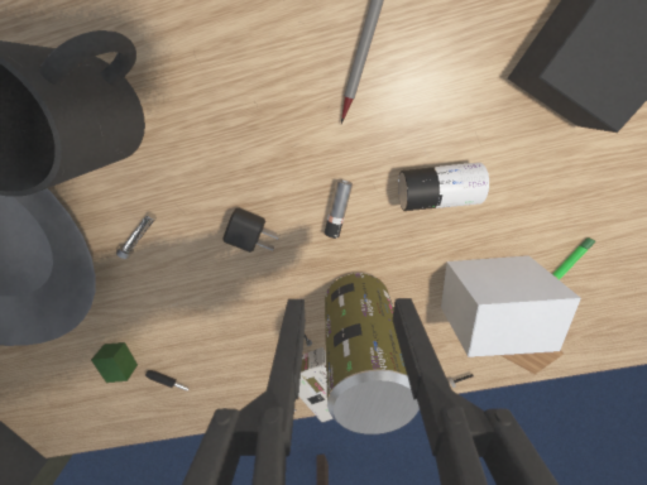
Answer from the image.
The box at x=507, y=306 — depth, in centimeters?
That's 23.5 cm.
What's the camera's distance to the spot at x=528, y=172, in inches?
Approximately 10.0 in.
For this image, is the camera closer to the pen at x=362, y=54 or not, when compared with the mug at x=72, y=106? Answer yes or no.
No.
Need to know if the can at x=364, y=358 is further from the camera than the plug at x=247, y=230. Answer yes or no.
No.
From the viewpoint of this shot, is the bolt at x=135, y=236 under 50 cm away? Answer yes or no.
Yes.
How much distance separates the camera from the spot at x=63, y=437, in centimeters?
Depth: 42.1 cm.
